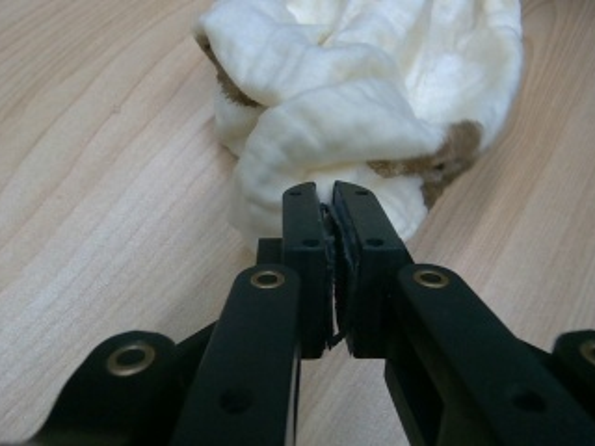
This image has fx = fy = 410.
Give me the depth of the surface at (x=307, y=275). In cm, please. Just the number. 8
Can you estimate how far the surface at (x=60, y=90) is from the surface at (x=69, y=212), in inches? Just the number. 2
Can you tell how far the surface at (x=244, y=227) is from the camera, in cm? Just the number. 13
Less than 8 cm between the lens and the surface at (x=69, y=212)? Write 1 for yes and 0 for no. 0
